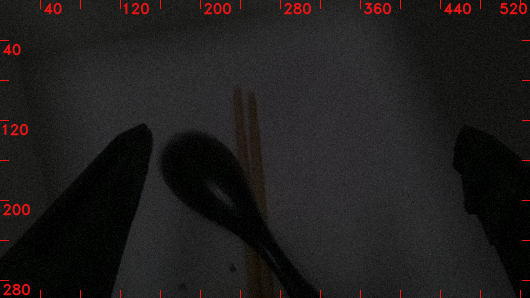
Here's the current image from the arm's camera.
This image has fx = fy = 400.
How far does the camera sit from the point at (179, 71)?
0.233 meters

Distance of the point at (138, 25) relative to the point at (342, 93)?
0.125 meters

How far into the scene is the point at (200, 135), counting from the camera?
0.210 meters

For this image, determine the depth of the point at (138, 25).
0.227 meters

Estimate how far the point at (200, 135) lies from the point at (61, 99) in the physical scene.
0.090 meters

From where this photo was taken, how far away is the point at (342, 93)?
0.232 meters

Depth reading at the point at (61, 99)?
0.232 meters

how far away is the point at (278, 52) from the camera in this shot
0.235 meters

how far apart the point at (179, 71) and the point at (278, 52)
0.060 meters

